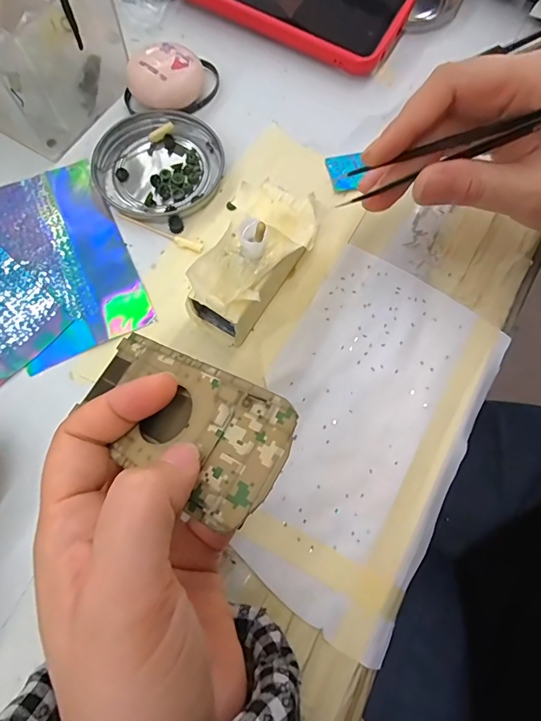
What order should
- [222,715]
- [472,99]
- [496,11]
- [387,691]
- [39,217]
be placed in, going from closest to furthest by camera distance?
[222,715] → [472,99] → [39,217] → [387,691] → [496,11]

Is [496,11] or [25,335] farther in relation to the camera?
[496,11]

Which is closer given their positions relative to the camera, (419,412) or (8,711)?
(8,711)

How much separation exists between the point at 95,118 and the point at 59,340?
6.27 inches

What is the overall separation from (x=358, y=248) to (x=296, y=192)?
0.180 feet

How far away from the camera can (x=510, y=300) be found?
251 millimetres

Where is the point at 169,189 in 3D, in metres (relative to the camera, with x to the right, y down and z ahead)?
(-0.062, -0.106, 0.269)

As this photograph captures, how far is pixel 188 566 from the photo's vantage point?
0.558 ft

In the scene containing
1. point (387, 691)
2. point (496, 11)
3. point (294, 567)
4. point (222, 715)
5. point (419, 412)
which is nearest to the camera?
point (222, 715)

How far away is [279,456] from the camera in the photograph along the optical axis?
145 millimetres

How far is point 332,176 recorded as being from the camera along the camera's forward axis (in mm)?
278

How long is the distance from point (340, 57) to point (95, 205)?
0.622 ft

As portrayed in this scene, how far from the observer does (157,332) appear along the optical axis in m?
0.24

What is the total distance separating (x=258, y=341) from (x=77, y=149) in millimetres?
178

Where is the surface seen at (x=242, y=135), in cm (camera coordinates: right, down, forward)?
(-1.9, -14.7, 28.4)

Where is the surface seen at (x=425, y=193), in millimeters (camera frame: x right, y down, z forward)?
(68, -72, 189)

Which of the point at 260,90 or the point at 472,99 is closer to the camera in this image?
the point at 472,99

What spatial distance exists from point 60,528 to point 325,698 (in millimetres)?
137

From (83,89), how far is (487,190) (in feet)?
0.82

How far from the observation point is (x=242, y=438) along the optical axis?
0.496ft

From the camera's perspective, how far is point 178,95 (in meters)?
0.28

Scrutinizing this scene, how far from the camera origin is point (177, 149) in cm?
28.1

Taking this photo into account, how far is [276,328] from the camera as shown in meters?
0.24
